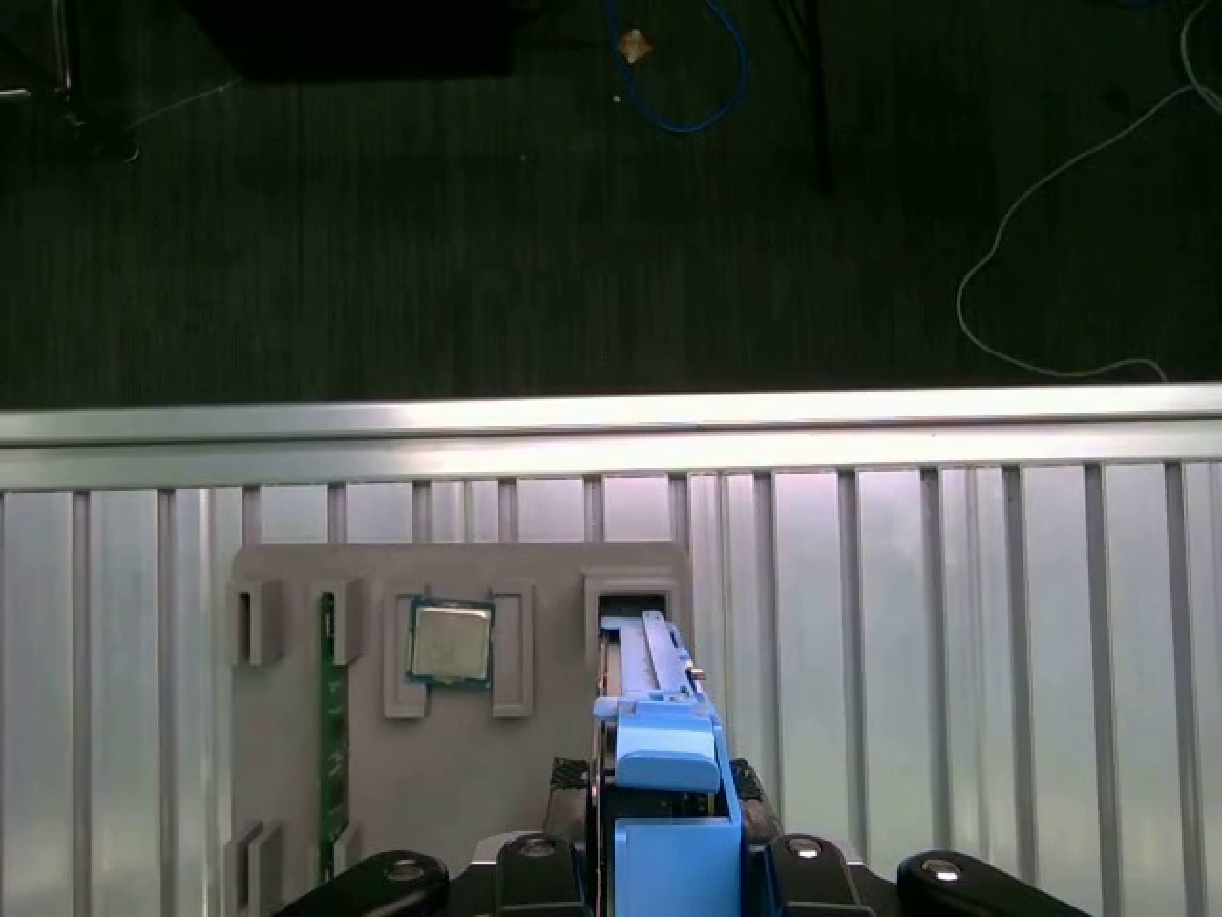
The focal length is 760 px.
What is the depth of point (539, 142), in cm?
117.9
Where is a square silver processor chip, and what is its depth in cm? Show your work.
Pixel: (451, 640)
Edge pixels: (412, 639), (488, 645)
Apparent size = sqrt((488 - 412)^2 + (645 - 639)^2) = 76 px
Actual size ≈ 3.3 cm
Distance from the camera = focal length * actual size / apparent size = 760 * 3.3 / 76 = 33.0 cm
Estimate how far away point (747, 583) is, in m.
0.352
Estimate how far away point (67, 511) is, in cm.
34.2
